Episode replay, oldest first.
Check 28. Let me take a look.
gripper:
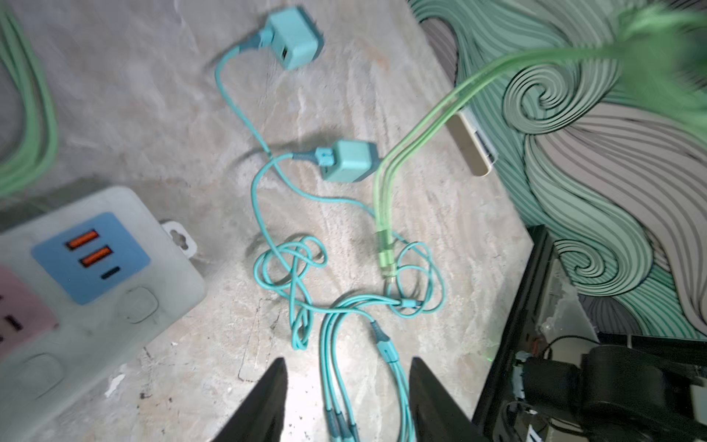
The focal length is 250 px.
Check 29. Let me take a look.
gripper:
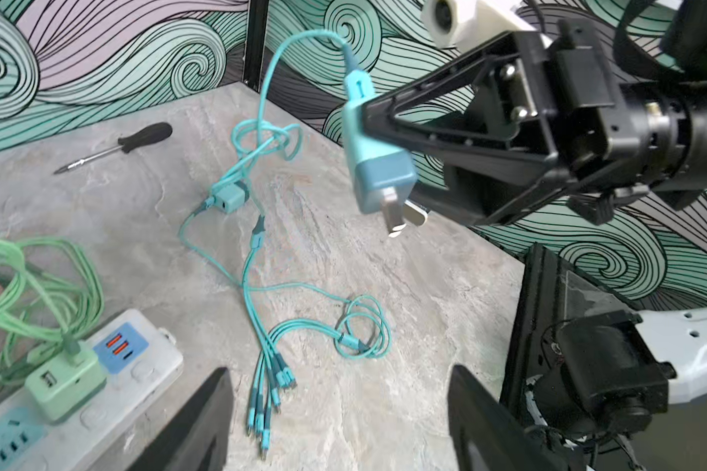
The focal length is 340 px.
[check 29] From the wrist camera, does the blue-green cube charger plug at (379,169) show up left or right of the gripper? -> Right for the blue-green cube charger plug at (379,169).
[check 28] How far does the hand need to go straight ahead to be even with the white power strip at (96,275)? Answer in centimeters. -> Approx. 4.4cm.
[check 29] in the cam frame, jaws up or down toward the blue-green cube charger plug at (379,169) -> I'd say up.
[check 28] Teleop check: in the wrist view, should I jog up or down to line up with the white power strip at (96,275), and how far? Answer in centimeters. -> Around 1.0cm up, I think.
